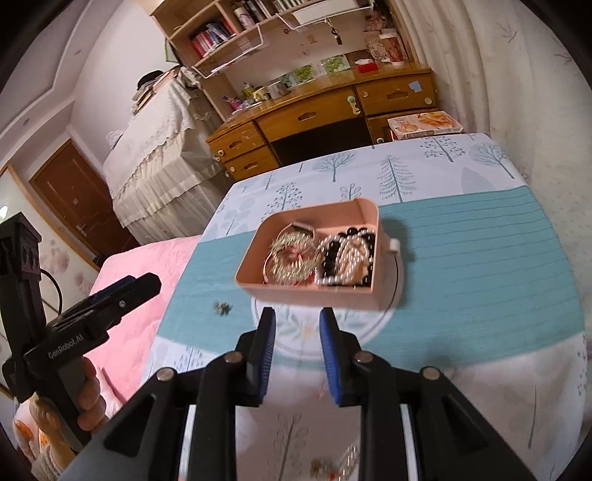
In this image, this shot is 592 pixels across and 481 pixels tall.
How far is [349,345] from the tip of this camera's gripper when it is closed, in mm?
44

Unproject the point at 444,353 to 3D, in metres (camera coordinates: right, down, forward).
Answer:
(0.139, 0.093, 0.164)

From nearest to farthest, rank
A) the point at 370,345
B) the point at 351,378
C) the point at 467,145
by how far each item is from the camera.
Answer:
the point at 351,378 < the point at 370,345 < the point at 467,145

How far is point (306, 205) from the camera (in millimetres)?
394

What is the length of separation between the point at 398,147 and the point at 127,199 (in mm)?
2096

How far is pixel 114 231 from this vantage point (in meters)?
2.407

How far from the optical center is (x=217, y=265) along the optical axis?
403mm

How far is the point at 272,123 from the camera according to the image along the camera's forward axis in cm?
94.3

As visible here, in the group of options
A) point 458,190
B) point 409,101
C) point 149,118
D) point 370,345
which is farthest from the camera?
point 149,118

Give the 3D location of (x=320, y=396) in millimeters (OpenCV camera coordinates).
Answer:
(23, 142, 193)

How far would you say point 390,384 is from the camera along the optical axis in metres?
0.063

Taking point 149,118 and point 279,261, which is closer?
point 279,261

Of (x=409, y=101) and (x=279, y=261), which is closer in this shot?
(x=279, y=261)

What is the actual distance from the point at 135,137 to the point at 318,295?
1835 millimetres

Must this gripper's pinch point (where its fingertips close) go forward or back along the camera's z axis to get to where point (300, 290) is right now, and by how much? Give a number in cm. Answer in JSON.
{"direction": "forward", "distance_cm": 10.1}

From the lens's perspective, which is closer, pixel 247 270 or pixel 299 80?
pixel 247 270

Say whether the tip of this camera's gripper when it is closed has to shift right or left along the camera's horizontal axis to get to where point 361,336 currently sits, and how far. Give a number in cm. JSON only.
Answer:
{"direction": "right", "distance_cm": 6.5}

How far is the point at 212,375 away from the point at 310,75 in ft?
5.148

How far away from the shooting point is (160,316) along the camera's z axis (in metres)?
0.616

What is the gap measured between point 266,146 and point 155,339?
101.1 centimetres

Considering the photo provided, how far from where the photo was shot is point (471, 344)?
0.508 feet

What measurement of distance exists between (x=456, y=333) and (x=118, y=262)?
1.701 meters

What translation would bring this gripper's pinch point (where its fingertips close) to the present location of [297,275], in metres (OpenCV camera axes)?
(0.000, -0.011, 0.151)

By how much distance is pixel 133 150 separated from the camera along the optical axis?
1.275 meters

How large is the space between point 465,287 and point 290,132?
1.017m

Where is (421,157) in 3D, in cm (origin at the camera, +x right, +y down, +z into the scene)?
(22.7, -17.9, 34.1)

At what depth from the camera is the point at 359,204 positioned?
0.278 m
